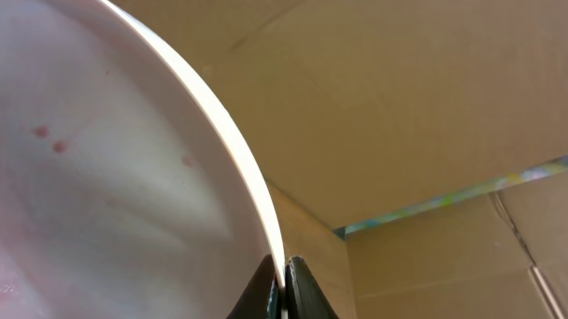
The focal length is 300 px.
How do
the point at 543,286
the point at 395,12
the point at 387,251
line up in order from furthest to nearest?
1. the point at 387,251
2. the point at 543,286
3. the point at 395,12

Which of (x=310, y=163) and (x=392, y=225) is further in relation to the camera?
(x=392, y=225)

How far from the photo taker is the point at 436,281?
78.7 centimetres

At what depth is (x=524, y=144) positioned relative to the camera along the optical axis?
65.8 centimetres

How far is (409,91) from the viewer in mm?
544

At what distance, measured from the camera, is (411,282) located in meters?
0.82

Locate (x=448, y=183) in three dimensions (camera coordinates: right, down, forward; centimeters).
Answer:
(41.8, 6.0, 76.5)

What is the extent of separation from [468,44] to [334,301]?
0.63 meters

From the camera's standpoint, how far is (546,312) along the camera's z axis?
649mm

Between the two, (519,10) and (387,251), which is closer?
(519,10)

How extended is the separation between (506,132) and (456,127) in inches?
4.59

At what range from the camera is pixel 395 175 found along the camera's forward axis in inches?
28.84

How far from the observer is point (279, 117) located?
0.59 meters

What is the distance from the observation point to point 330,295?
75.4 cm

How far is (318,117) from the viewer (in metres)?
0.59

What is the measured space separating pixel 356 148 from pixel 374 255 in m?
0.41

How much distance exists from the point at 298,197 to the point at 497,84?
48.8 cm

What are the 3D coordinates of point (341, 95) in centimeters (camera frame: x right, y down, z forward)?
(10.4, -11.5, 54.8)

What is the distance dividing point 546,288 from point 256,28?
81.4cm

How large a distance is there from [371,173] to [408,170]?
0.09 metres

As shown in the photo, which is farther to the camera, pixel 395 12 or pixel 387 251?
pixel 387 251

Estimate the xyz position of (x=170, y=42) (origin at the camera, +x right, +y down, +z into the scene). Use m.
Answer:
(-0.179, -0.185, 0.475)

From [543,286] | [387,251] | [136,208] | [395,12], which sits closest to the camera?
[136,208]
